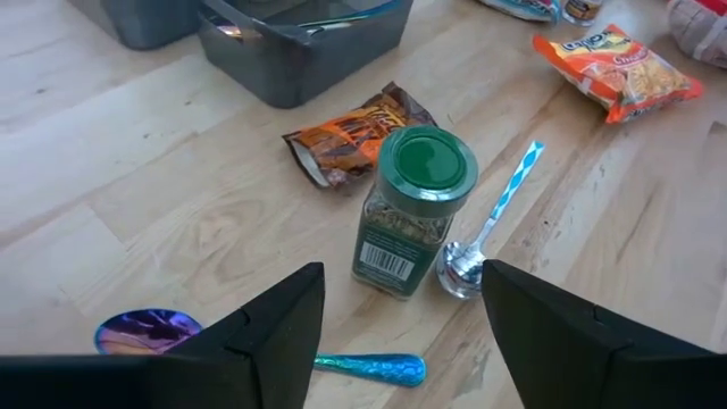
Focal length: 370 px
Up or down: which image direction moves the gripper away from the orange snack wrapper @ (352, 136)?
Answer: Down
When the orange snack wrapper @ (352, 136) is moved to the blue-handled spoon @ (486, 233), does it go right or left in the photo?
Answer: Right
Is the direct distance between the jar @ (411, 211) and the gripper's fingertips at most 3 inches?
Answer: Yes
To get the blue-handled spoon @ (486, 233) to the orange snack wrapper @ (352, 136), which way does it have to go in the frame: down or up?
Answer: Up
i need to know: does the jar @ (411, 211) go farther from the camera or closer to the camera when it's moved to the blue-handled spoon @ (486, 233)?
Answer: Farther
